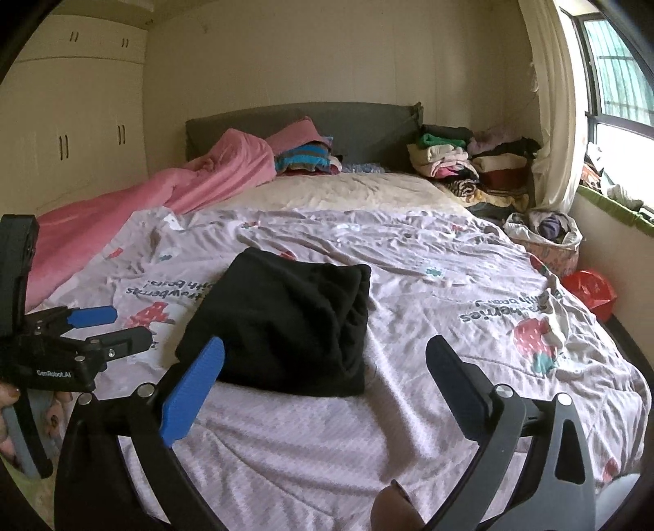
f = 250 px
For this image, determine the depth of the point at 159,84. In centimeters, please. 175.8
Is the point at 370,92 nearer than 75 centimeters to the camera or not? No.
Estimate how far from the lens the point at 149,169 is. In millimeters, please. 2219
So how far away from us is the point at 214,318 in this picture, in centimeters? 24.7
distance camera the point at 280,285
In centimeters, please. 31.1
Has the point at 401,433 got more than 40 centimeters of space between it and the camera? No.
